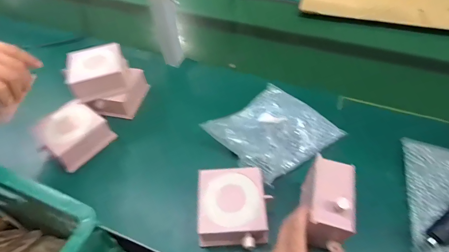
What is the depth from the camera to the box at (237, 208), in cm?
46.3
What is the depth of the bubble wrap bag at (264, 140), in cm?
56.7
